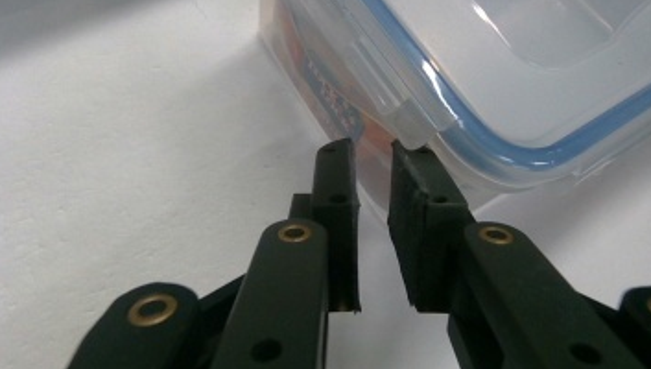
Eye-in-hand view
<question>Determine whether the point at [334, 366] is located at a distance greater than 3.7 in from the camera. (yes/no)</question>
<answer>yes</answer>
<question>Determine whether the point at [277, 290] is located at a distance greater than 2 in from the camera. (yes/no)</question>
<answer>yes</answer>
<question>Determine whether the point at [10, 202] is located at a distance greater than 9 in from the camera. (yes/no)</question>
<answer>no</answer>
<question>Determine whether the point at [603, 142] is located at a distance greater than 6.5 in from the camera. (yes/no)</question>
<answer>no</answer>
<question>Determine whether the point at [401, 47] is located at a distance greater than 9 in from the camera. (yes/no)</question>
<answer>no</answer>
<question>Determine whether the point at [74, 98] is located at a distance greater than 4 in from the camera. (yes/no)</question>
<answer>yes</answer>
